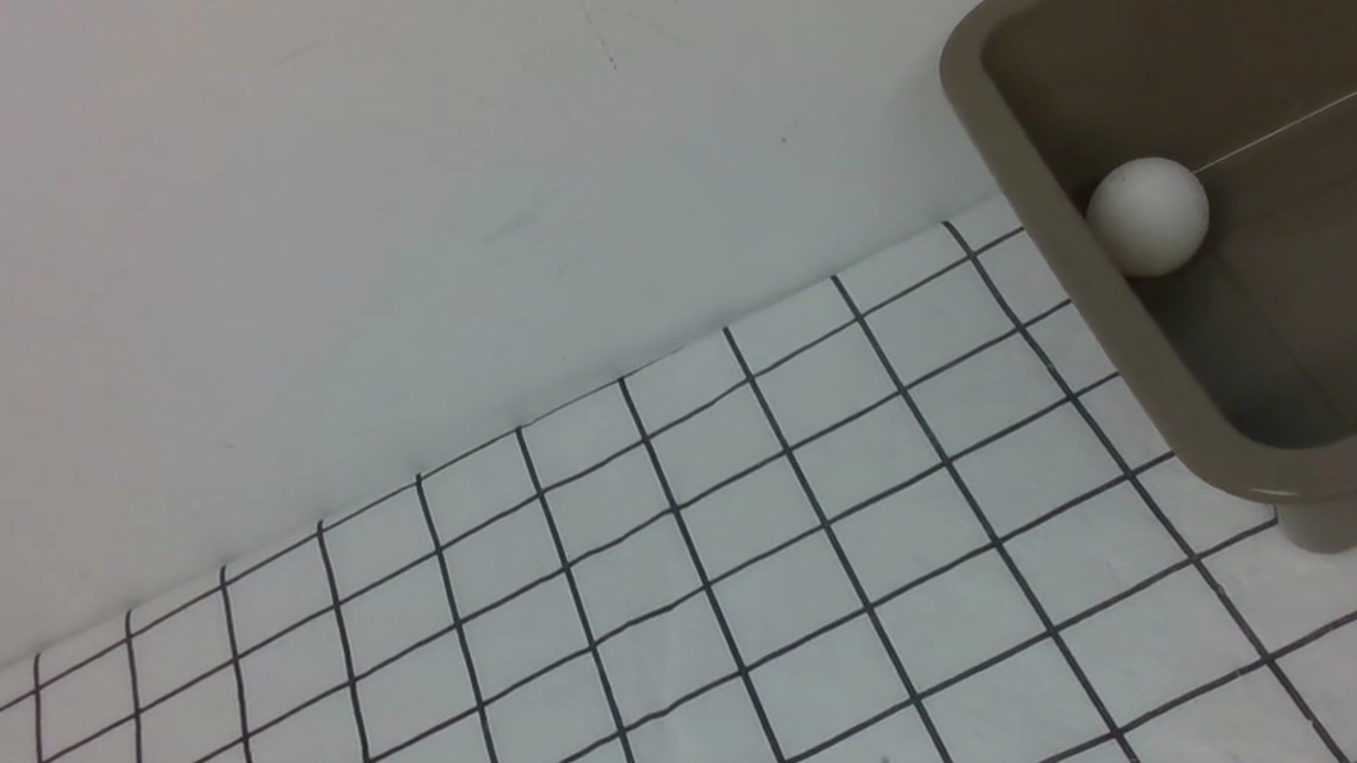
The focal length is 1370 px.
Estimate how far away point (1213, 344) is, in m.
0.470
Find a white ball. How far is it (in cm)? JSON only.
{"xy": [1147, 206], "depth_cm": 46.8}
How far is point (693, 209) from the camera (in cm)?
51.7
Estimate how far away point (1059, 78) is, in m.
0.477
